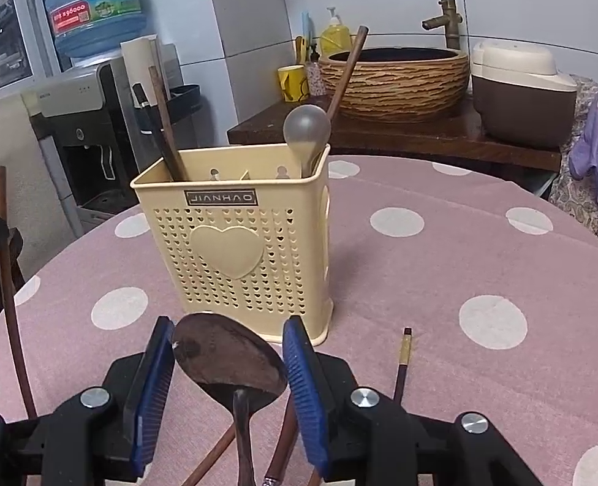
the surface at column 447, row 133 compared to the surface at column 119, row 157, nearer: the surface at column 447, row 133
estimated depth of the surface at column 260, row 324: 31.4 centimeters
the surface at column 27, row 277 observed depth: 90.7 centimeters
